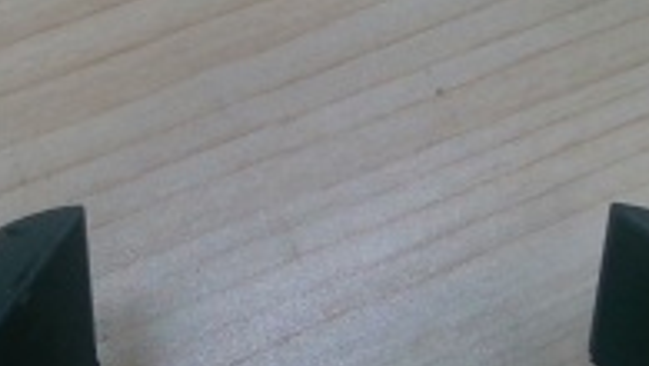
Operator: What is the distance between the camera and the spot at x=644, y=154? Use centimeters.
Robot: 13.5
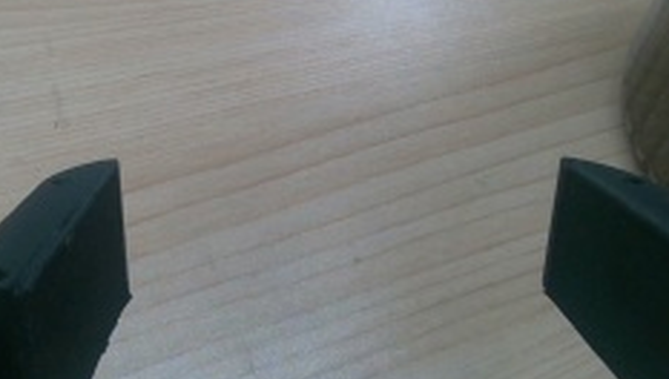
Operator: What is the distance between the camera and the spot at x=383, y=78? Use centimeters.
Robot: 21.7
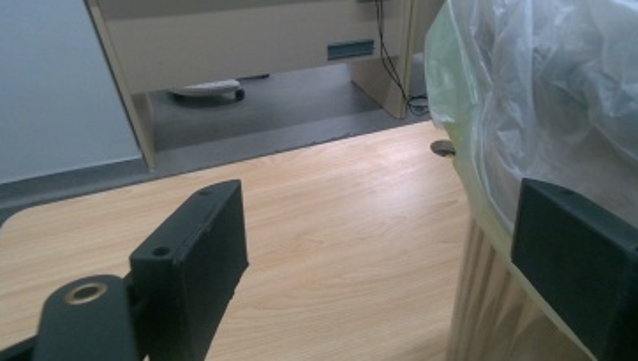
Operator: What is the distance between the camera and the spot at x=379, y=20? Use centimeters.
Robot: 154.8
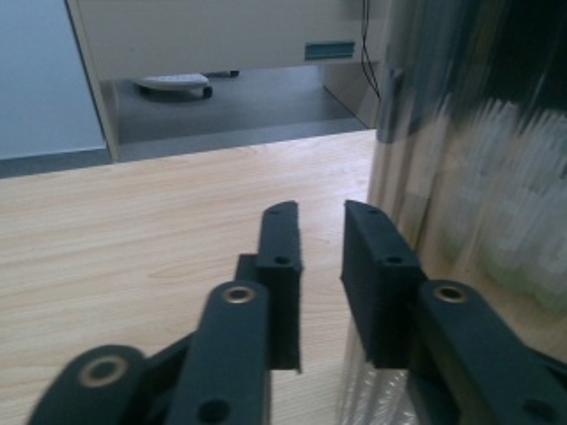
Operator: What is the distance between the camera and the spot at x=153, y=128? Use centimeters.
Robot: 169.6
